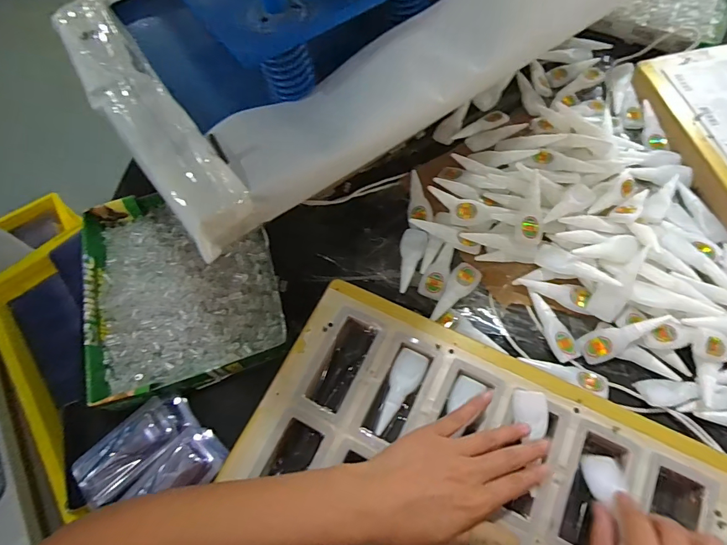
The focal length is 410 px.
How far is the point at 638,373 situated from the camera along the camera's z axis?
427 mm

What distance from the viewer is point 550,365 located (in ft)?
1.392

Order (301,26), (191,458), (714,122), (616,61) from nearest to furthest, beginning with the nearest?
(301,26)
(191,458)
(714,122)
(616,61)

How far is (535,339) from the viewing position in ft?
1.462

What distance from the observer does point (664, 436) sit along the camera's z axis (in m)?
0.371

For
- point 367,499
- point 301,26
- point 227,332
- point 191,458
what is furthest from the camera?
point 227,332

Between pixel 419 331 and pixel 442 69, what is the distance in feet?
0.871

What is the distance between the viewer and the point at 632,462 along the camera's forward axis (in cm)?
36.3

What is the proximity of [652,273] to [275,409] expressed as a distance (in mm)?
420

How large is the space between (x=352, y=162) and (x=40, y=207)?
1.540 metres

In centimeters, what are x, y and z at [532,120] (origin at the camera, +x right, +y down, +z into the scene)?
(22.8, -20.6, 55.7)

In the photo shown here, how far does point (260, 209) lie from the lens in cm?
37.7

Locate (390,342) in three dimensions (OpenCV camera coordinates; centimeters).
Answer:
(2.7, 7.2, 42.1)

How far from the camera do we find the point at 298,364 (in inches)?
16.45

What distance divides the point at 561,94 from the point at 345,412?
1.687 ft

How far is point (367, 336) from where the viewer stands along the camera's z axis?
1.395 feet

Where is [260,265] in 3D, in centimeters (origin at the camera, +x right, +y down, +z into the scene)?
(-12.0, -0.9, 48.5)

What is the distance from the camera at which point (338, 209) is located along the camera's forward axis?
0.537 metres

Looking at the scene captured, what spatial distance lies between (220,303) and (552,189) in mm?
405

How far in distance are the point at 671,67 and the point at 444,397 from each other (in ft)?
1.789

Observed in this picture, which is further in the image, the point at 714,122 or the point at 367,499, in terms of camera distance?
the point at 714,122

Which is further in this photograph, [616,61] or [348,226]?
[616,61]

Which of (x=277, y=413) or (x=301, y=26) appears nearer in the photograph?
(x=301, y=26)
